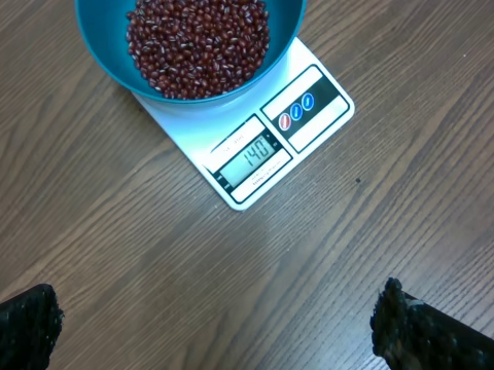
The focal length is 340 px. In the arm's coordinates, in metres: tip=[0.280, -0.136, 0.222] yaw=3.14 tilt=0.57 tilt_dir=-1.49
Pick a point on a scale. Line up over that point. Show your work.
Scale: at (245, 135)
Going straight down, the gripper lands at: (233, 246)
Error right in the image ≈ 0.011 m
Error up in the image ≈ 0.104 m
Image right, in the arm's axes = (cos(yaw), sin(yaw)) = (cos(3.14), sin(3.14)) = (-1.000, 0.002)
Image up, in the arm's axes = (-sin(yaw), cos(yaw)) = (-0.002, -1.000)
Move = error right × image right + error up × image up = 0.011 × (-1.000, 0.002) + 0.104 × (-0.002, -1.000) = (-0.011, -0.104) m
Target = tip + move = (0.280, -0.136) + (-0.011, -0.104) = (0.269, -0.240) m
Distance to move = √((-0.011)² + (-0.104)²) = 0.105 m
Already lined up (within 0.02 m)? 0.105 ≥ 0.02, so no
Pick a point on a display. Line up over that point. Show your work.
Display: at (256, 153)
Going straight down, the gripper lands at: (233, 246)
Error right in the image ≈ 0.022 m
Error up in the image ≈ 0.087 m
Image right, in the arm's axes = (cos(yaw), sin(yaw)) = (cos(3.14), sin(3.14)) = (-1.000, 0.002)
Image up, in the arm's axes = (-sin(yaw), cos(yaw)) = (-0.002, -1.000)
Move = error right × image right + error up × image up = 0.022 × (-1.000, 0.002) + 0.087 × (-0.002, -1.000) = (-0.022, -0.087) m
Target = tip + move = (0.280, -0.136) + (-0.022, -0.087) = (0.258, -0.223) m
Distance to move = √((-0.022)² + (-0.087)²) = 0.090 m
Already lined up (within 0.02 m)? 0.090 ≥ 0.02, so no
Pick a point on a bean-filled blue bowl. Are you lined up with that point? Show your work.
Bean-filled blue bowl: at (103, 21)
Going straight down, the gripper lands at: (233, 246)
Error right in the image ≈ -0.104 m
Error up in the image ≈ 0.184 m
Image right, in the arm's axes = (cos(yaw), sin(yaw)) = (cos(3.14), sin(3.14)) = (-1.000, 0.002)
Image up, in the arm's axes = (-sin(yaw), cos(yaw)) = (-0.002, -1.000)
Move = error right × image right + error up × image up = -0.104 × (-1.000, 0.002) + 0.184 × (-0.002, -1.000) = (0.104, -0.184) m
Target = tip + move = (0.280, -0.136) + (0.104, -0.184) = (0.384, -0.320) m
Distance to move = √(0.104² + (-0.184)²) = 0.211 m
Lined up (within 0.02 m)? 0.211 ≥ 0.02, so no
